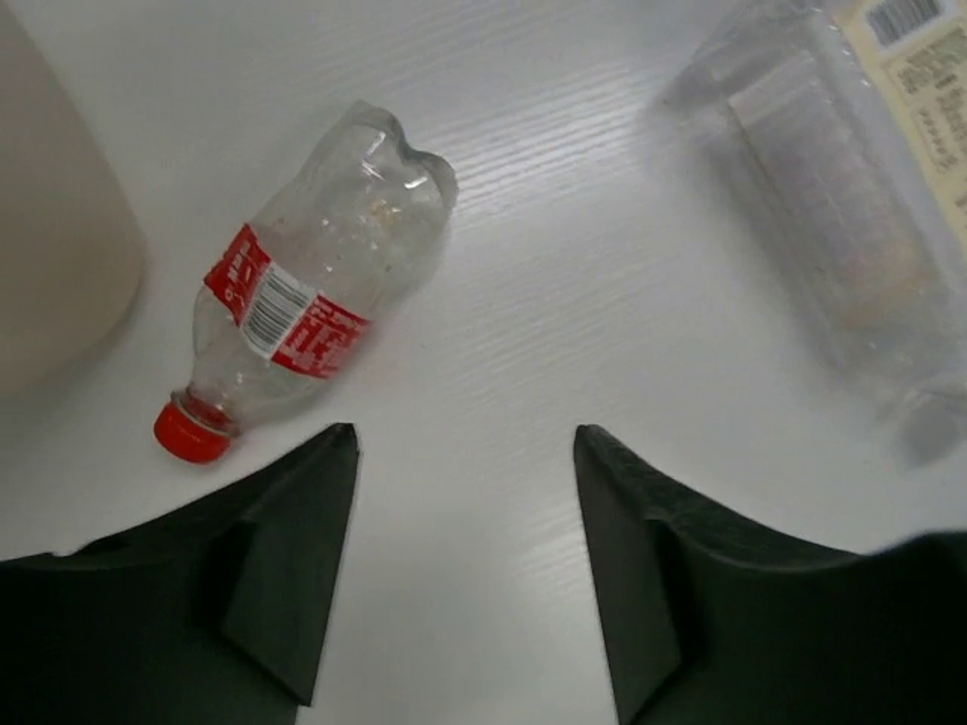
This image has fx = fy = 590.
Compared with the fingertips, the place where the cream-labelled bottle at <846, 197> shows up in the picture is higher.
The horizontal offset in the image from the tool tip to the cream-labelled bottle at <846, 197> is 19 centimeters right.
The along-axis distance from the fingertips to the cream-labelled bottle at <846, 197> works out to 18 centimeters.
